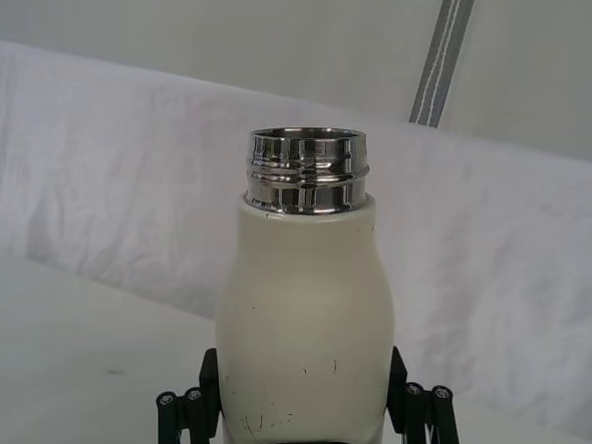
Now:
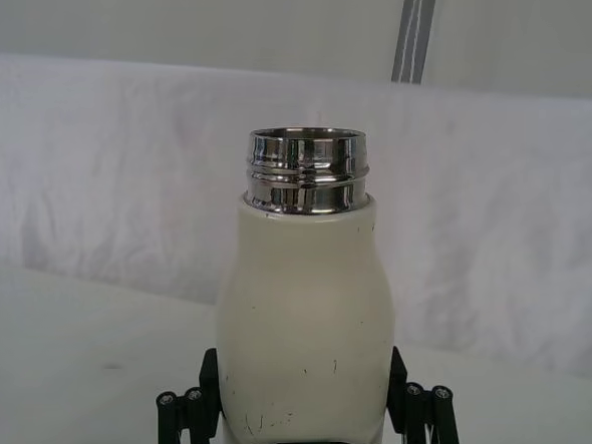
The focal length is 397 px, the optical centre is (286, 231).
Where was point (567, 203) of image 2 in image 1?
[573, 259]
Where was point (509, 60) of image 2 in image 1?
[524, 115]
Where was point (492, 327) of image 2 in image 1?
[489, 373]
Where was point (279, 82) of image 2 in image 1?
[306, 110]
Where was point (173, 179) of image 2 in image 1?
[189, 191]
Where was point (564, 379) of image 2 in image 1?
[560, 434]
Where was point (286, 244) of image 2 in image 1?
moved
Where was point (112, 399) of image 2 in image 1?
[111, 405]
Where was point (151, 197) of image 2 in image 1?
[164, 206]
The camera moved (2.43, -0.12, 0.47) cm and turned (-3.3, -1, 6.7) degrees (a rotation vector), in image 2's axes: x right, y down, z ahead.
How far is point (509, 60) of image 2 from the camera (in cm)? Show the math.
Match in image 1: (524, 115)
Lens distortion: small
Without the rotation = (524, 115) rotated by (3.3, 1, -6.7) degrees = (522, 60)
Disparity in x = 522 - 509 = 13 px
Pixels from centre = 522 - 286 = 236 px
Depth = (focal length * move right - pixels from centre * move ahead) / disparity = (397 * 2.43 - 236 * 0.47) / 13 = (964.71 - 110.92) / 13 = 853.79 / 13 = 65.7 cm
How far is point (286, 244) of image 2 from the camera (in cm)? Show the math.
Match in image 1: it moved, so can't triangulate
Depth by eye ~ 12.4 cm
